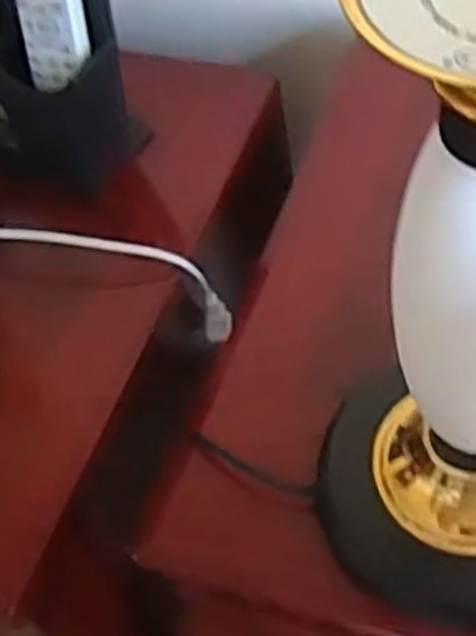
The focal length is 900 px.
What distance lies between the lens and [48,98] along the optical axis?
69.0 centimetres

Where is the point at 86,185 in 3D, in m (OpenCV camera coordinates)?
(-0.114, -0.101, 0.703)

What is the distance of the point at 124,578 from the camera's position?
685 millimetres

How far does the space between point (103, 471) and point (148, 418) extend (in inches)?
2.07

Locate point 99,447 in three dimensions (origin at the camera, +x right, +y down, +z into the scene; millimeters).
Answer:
(-91, 87, 604)

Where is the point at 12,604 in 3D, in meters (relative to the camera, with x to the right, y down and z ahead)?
(-0.132, 0.170, 0.537)

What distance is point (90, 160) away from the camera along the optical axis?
2.290 ft

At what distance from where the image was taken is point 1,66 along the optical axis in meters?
0.70

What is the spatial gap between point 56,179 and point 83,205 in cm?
3.1

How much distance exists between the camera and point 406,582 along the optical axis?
51.1cm

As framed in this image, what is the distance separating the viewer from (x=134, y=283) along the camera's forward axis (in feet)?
2.29

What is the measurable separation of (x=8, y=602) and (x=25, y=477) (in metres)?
0.08

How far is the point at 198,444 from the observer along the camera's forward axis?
561 mm

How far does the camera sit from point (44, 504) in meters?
0.57

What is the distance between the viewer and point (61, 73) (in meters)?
0.68
